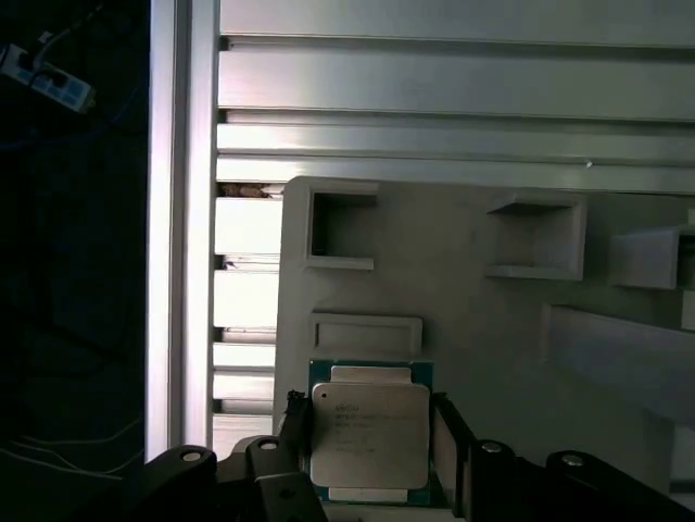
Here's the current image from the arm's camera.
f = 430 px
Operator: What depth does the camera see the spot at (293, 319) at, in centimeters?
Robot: The camera is 22.9 cm from the spot at (293, 319).
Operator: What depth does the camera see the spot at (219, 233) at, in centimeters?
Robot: The camera is 23.5 cm from the spot at (219, 233).
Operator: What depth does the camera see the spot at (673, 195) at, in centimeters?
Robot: The camera is 23.5 cm from the spot at (673, 195).
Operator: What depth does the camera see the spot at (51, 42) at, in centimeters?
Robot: The camera is 106.1 cm from the spot at (51, 42).
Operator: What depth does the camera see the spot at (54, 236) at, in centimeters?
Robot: The camera is 106.5 cm from the spot at (54, 236).
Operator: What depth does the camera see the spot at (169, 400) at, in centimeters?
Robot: The camera is 23.6 cm from the spot at (169, 400).
